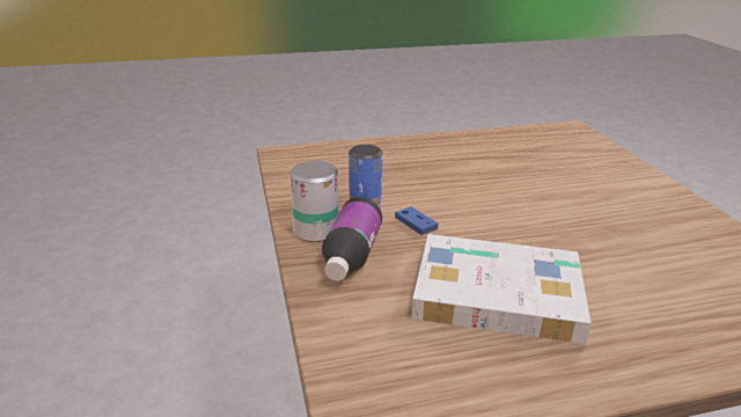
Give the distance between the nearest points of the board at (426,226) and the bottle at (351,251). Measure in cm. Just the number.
5.6

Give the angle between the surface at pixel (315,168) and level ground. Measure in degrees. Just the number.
0

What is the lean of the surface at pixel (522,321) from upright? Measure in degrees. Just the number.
0

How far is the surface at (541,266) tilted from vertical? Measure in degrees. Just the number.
90

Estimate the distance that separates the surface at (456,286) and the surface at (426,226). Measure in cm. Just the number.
19.3

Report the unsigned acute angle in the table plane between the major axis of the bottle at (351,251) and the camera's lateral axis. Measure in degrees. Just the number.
77

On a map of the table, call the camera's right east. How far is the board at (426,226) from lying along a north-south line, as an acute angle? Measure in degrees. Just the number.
36

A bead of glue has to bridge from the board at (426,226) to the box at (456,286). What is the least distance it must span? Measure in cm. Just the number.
5.0

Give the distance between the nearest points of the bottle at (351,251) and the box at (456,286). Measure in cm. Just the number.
7.6

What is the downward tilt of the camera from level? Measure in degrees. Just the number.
29

